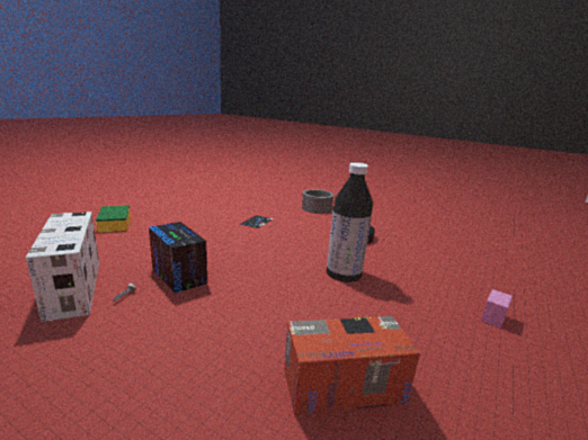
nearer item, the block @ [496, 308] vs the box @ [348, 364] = The box
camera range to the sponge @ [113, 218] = 78.6 centimeters
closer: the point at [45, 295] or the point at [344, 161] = The point at [45, 295]
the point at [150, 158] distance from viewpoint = 161.2 centimeters
